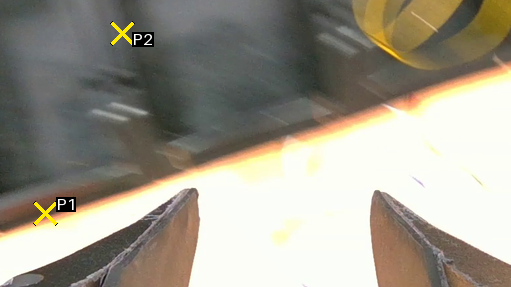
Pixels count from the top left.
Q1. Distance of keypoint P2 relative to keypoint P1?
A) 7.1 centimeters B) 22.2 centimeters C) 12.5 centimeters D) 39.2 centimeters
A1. C) 12.5 centimeters

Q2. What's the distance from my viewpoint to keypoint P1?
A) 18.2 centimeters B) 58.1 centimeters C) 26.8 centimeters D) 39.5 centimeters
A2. C) 26.8 centimeters

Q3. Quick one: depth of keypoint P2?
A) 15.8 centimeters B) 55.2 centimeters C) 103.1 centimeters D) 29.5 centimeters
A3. D) 29.5 centimeters

